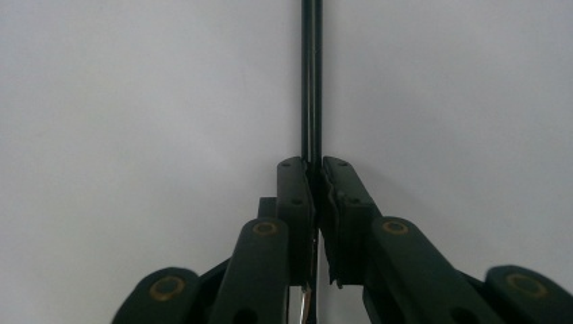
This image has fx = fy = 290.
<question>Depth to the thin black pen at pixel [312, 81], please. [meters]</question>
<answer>0.106 m</answer>
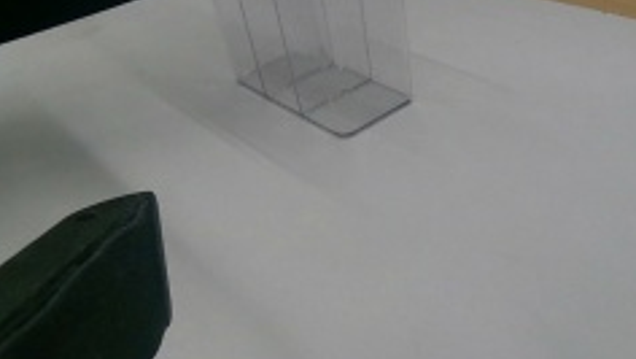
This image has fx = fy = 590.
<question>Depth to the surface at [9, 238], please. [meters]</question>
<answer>0.323 m</answer>
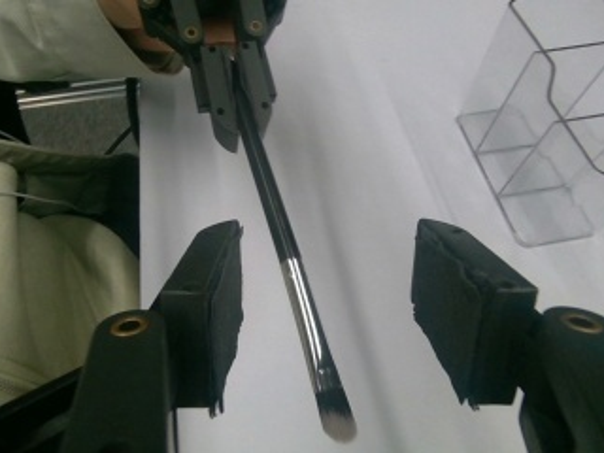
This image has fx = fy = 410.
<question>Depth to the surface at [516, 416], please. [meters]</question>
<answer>0.239 m</answer>
